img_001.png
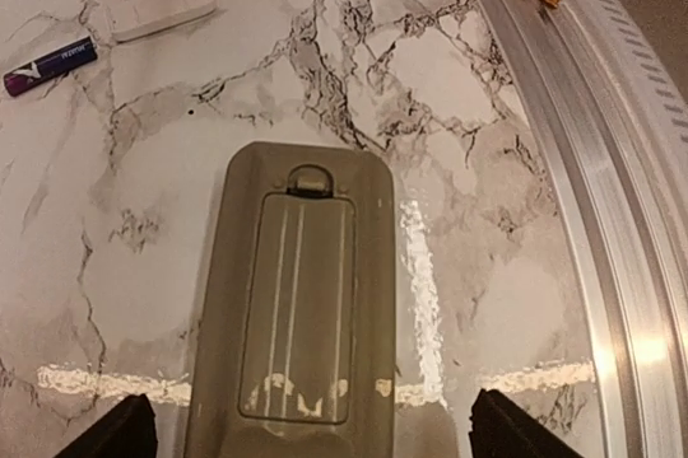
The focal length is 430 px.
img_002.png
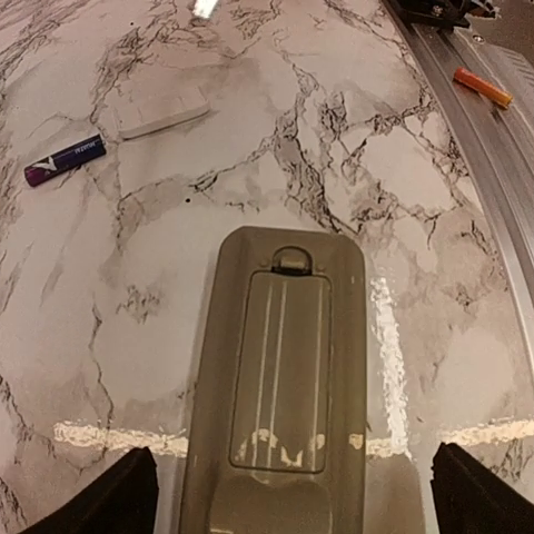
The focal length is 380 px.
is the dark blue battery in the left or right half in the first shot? left
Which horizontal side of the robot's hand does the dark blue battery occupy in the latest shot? left
